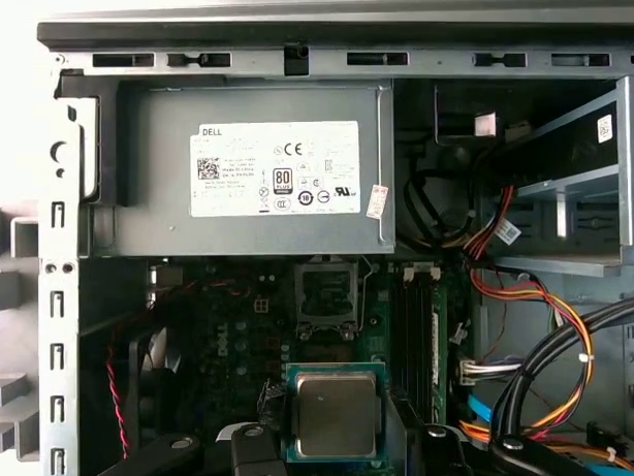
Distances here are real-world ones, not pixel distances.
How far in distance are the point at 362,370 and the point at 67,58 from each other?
0.183 metres

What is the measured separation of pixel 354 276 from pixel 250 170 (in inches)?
5.68

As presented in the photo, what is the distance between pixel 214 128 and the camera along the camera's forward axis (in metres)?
0.187

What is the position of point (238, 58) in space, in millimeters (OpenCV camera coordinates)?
(-35, -79, 178)

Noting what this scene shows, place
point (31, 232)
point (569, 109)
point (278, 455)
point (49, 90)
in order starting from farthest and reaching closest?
1. point (31, 232)
2. point (569, 109)
3. point (49, 90)
4. point (278, 455)

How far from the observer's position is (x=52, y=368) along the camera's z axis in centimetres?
16.9

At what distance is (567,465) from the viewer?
95 millimetres

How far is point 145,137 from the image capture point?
7.33 inches

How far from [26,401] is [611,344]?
0.497 metres

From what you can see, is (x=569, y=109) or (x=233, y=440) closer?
(x=233, y=440)

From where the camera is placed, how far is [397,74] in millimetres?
181

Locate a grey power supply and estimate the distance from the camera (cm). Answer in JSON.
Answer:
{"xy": [253, 168], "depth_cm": 18.8}

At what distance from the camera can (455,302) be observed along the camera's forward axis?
32.5cm

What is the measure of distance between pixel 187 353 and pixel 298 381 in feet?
0.501

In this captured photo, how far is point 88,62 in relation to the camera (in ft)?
0.582

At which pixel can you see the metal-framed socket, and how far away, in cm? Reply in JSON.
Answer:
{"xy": [324, 295], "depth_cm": 32.9}

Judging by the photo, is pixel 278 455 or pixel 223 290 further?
pixel 223 290

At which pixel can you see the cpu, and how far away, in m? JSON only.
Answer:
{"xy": [337, 411], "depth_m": 0.150}

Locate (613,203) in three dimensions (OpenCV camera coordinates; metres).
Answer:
(0.248, -0.028, 0.340)

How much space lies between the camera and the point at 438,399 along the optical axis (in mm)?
303
